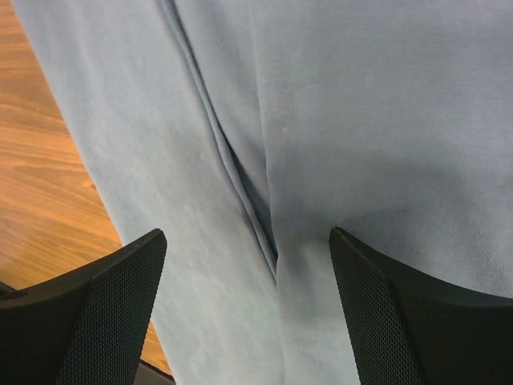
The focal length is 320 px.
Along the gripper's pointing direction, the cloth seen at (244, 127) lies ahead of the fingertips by 4.0 centimetres.
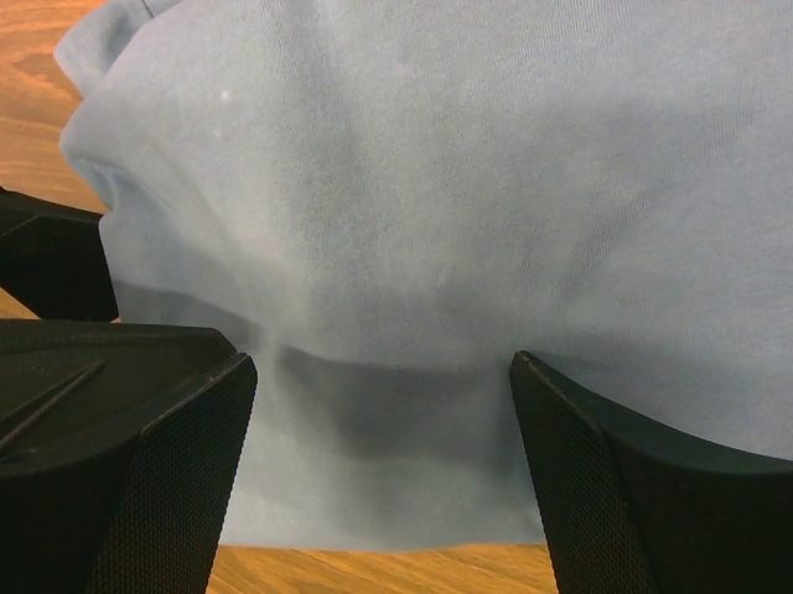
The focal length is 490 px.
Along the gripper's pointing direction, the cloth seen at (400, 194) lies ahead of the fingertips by 4.3 centimetres.
